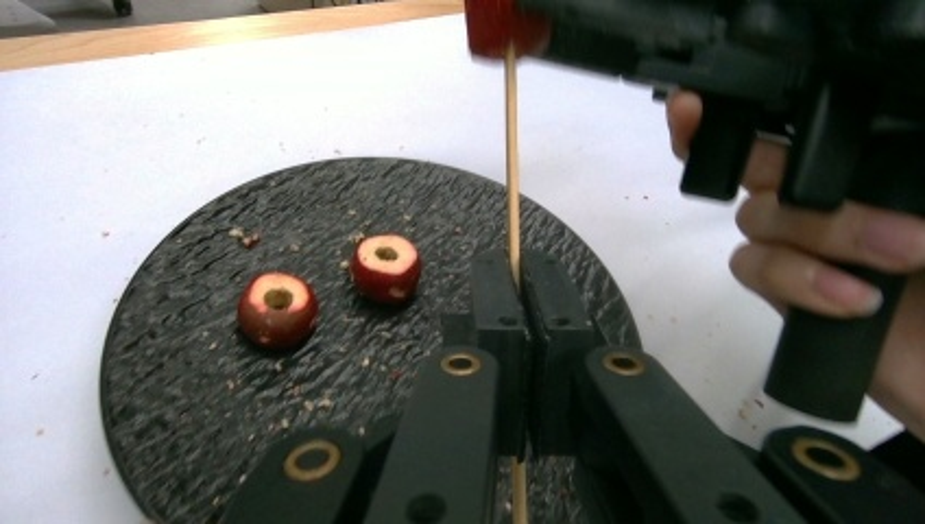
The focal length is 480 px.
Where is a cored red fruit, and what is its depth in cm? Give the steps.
Pixel: (278, 304)
Edges: (238, 311), (317, 311)
Span in the image = 317 - 238 = 79 px
Physical span: about 2.9 cm
Depth = focal length * physical span / span in the image = 480 * 2.9 / 79 = 17.6 cm
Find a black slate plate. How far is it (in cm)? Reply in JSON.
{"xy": [203, 398], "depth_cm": 16.3}
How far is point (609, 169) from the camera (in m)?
0.346
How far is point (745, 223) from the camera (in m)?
0.154
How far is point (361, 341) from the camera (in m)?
0.198
